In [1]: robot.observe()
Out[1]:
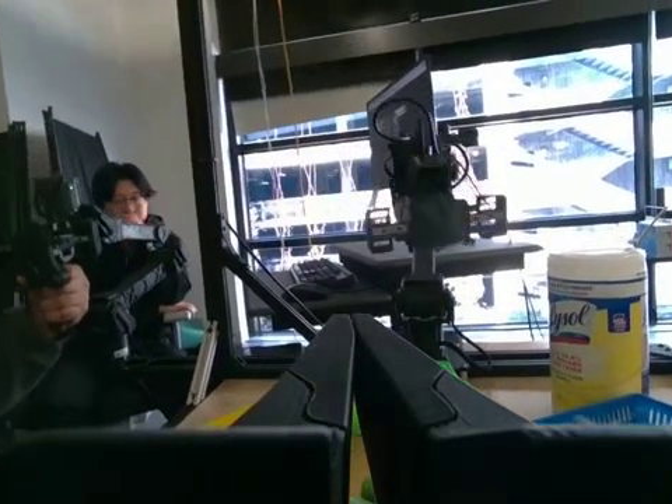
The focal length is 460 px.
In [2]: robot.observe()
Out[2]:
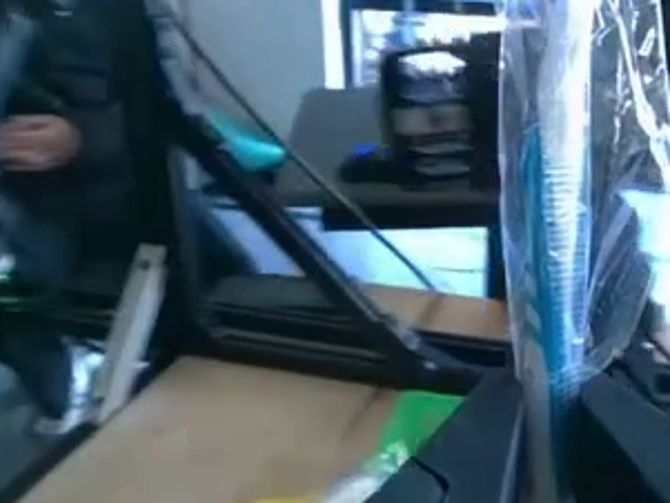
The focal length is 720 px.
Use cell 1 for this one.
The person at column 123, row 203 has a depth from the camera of 1.7 metres.
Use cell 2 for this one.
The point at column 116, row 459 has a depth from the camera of 0.6 metres.
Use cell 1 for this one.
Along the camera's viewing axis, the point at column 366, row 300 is 1.1 metres out.
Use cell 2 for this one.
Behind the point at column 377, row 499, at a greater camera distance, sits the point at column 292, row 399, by 0.6 metres.
